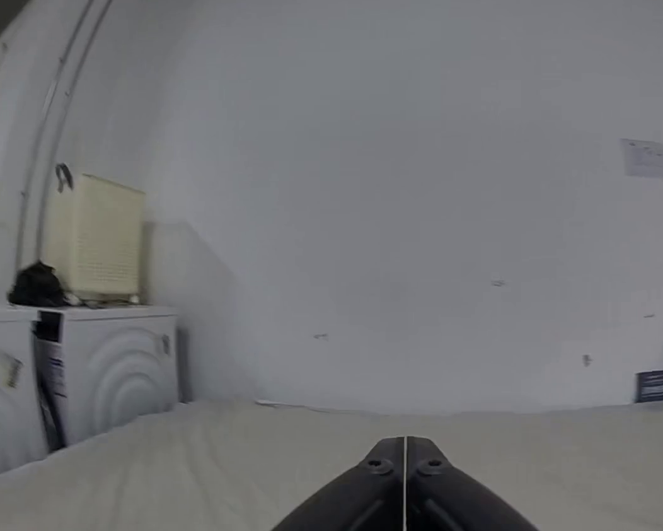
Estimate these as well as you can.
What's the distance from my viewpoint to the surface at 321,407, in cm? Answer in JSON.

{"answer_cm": 130.4}

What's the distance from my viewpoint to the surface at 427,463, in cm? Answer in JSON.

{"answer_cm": 8.1}

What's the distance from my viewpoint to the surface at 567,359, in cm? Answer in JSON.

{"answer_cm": 104.6}

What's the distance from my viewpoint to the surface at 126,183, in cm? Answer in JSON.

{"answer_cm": 177.4}

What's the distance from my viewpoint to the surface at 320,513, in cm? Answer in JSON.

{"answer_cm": 6.6}

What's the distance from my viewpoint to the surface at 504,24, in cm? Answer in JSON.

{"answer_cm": 125.1}

